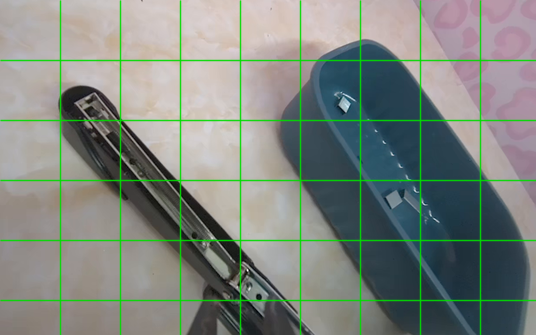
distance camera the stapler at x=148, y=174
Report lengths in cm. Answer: Around 16.4 cm.
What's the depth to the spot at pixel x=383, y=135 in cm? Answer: Around 34.8 cm.
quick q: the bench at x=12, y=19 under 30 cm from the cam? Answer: Yes.
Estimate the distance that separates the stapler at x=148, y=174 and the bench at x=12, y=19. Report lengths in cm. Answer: Around 14.2 cm.
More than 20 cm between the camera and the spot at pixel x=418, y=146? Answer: Yes.
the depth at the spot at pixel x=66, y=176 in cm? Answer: Around 16.4 cm.
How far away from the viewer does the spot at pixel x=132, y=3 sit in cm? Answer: Around 23.4 cm.
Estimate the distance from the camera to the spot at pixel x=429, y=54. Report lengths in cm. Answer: Around 56.5 cm.
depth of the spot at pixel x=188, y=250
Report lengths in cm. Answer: Around 17.0 cm.
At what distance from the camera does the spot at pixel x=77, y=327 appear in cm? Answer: Around 14.5 cm.
